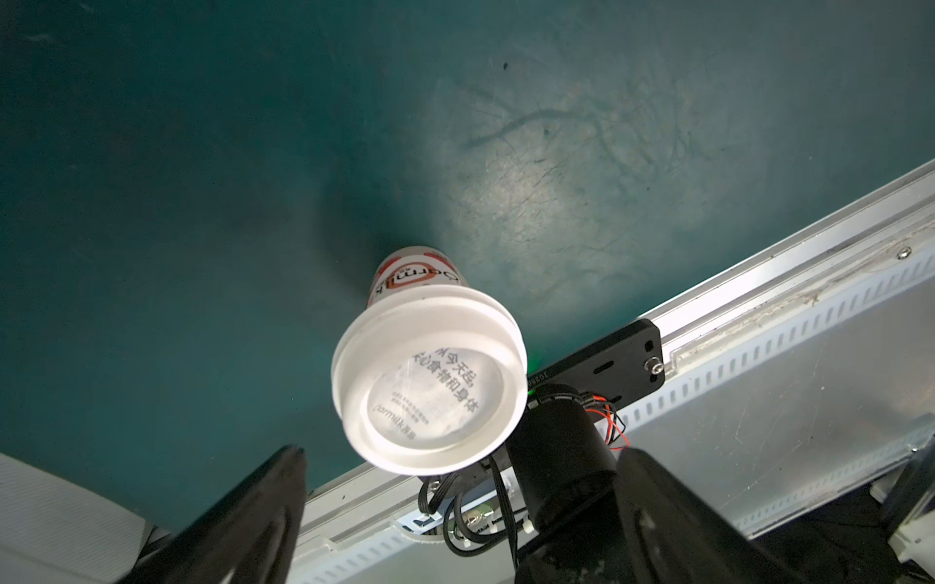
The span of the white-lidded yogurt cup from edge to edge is 0.06 m.
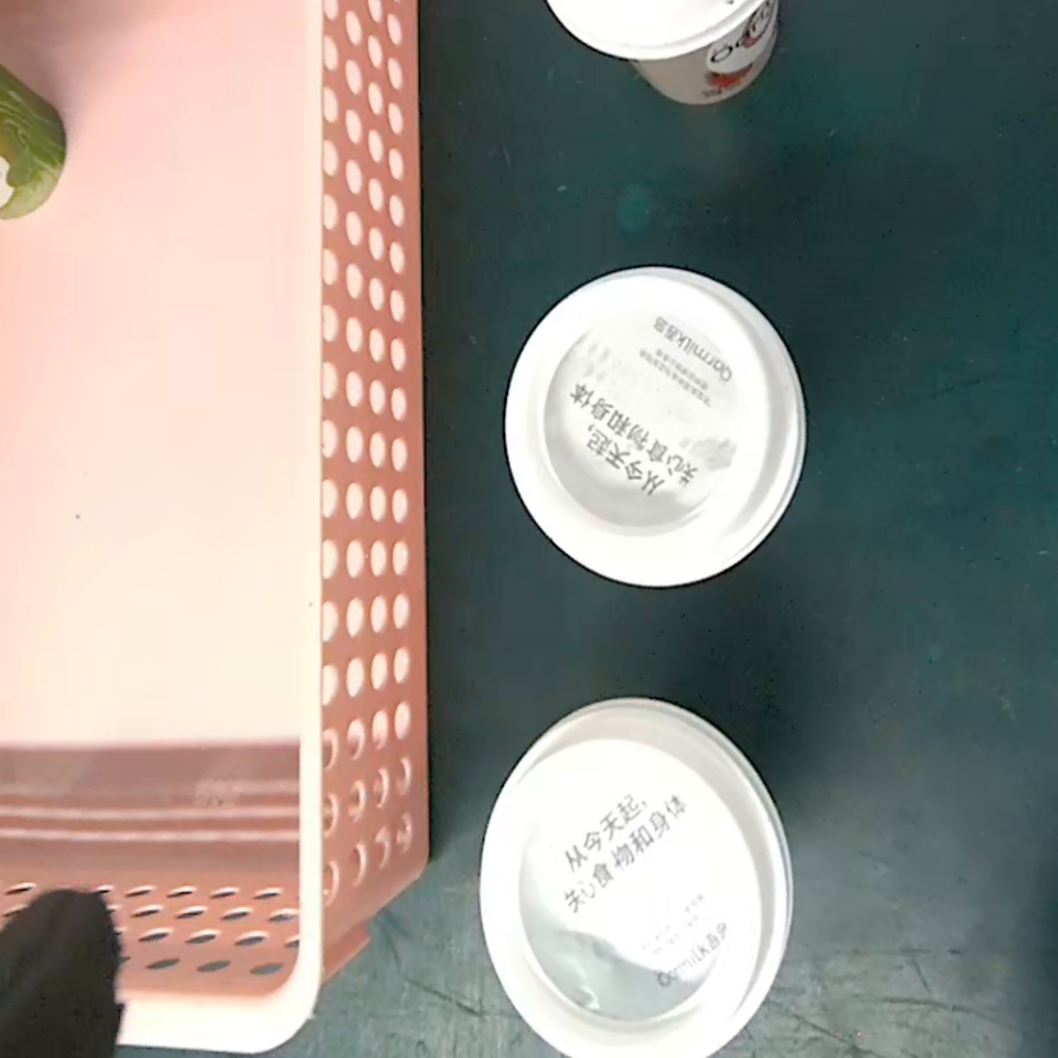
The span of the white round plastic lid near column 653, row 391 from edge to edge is 0.07 m.
